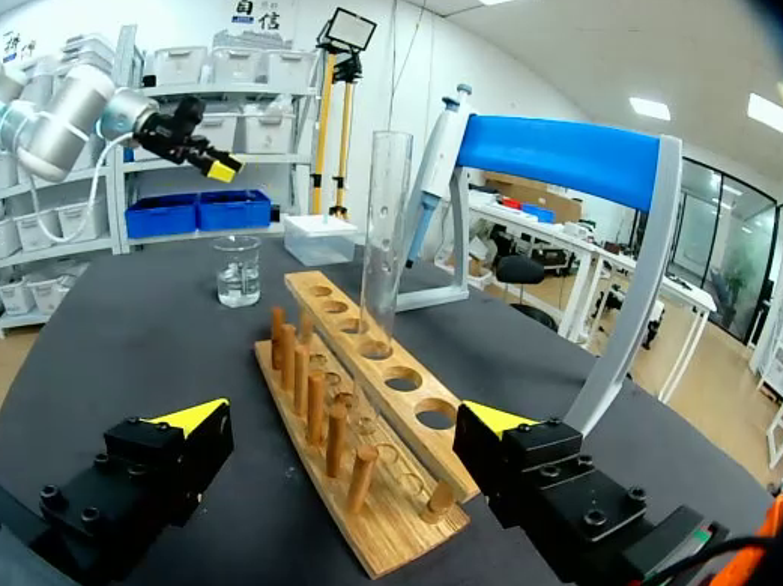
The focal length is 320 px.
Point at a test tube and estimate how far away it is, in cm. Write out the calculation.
Pixel: (388, 244)
Edge pixels: (366, 243), (405, 246)
Size in the image = sqrt((405 - 366)**2 + (246 - 243)**2) = 39 px
Actual size ~ 2.1 cm
Depth = focal length * actual size / size in the image = 320 * 2.1 / 39 = 17.2 cm
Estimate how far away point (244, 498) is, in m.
0.17
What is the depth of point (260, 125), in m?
1.50
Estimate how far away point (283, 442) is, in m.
0.22
